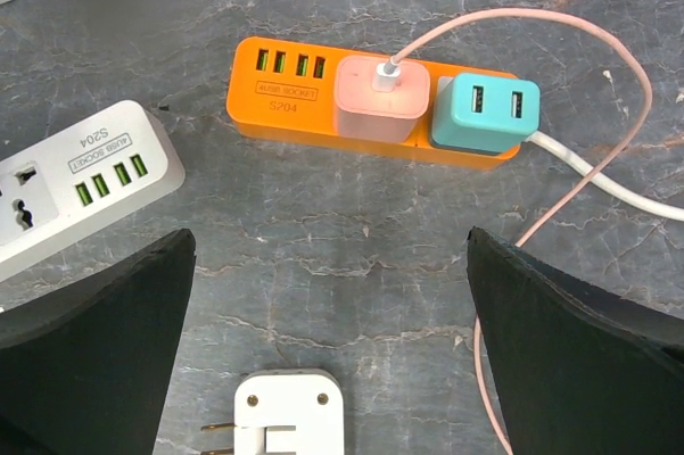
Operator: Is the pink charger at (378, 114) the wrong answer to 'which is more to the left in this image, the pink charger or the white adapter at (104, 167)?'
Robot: Yes
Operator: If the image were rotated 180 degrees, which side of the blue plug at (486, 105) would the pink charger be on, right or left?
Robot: Right
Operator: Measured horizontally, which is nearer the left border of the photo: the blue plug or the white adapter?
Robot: The white adapter
